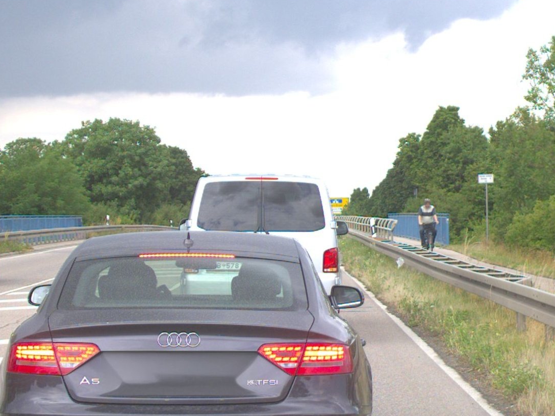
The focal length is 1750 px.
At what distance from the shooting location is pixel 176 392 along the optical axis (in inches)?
304

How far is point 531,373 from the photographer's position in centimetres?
1381

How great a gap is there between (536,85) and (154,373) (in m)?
39.9

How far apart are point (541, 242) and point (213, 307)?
4777 cm

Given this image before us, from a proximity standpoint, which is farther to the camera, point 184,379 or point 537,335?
point 537,335

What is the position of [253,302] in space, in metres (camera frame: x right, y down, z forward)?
(-0.11, 0.42, 7.88)

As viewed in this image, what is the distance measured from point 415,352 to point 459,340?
2.27 ft

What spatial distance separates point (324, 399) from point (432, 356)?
35.7ft

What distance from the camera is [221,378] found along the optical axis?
769cm

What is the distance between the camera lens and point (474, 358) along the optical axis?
17.8 metres

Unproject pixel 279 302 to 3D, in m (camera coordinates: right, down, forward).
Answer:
(0.01, 0.43, 7.96)

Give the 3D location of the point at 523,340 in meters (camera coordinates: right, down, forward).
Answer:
(2.43, 1.29, 17.15)

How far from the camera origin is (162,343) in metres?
7.65

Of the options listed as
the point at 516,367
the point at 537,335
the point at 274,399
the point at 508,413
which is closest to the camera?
the point at 274,399

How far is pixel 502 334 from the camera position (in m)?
18.3

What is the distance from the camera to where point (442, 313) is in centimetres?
2323

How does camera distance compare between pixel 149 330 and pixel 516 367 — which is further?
pixel 516 367

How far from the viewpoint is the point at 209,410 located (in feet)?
24.8

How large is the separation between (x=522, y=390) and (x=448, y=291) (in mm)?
14195

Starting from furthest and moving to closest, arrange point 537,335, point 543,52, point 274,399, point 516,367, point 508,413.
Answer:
point 543,52 > point 537,335 > point 516,367 > point 508,413 > point 274,399

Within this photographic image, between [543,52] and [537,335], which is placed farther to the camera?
[543,52]

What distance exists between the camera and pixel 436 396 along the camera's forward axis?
14414 millimetres

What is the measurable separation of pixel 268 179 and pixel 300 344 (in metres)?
12.2
